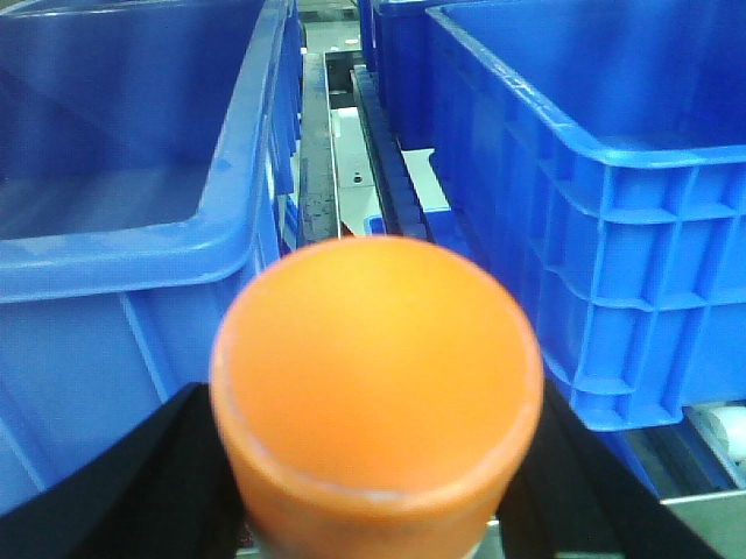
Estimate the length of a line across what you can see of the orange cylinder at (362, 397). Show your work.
Real size ≈ 4.5 cm
Opposite edges: (211, 397), (542, 397)
Size in pixels = 542 − 211 = 331 px
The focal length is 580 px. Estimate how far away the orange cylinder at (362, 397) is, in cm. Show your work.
Distance = focal length × real size ÷ size in pixels = 580 × 4.5 ÷ 331 = 7.9 cm
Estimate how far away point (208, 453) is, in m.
0.091
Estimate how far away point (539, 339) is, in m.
0.348
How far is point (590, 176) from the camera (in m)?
0.260
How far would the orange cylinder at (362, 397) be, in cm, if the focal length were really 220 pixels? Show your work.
Distance = focal length × real size ÷ size in pixels = 220 × 4.5 ÷ 331 = 3.0 cm
